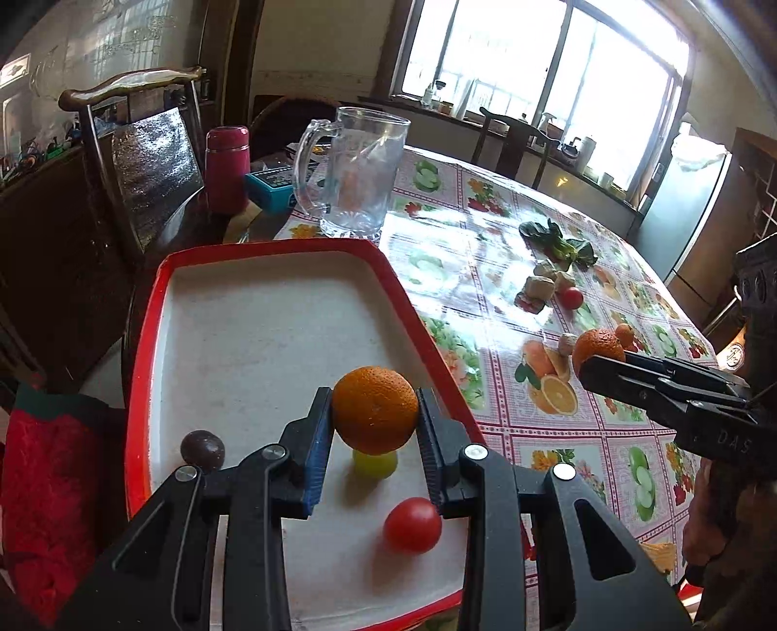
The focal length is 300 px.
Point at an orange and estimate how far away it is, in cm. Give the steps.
Position in the image: (375, 410)
Opposite edges: (332, 410), (417, 410)
Span in pixels = 417 - 332 = 85 px
Actual span ≈ 3.1 cm
Distance from the camera = focal length · actual span / span in pixels = 300 · 3.1 / 85 = 10.9 cm
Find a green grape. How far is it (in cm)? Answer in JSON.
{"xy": [374, 464], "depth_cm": 15.2}
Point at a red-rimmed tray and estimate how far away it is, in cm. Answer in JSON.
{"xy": [146, 369], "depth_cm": 15.7}
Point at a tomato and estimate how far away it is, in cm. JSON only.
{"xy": [413, 524], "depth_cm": 12.3}
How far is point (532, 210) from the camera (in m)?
0.510
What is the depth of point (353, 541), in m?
0.133
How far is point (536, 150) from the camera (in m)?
1.263
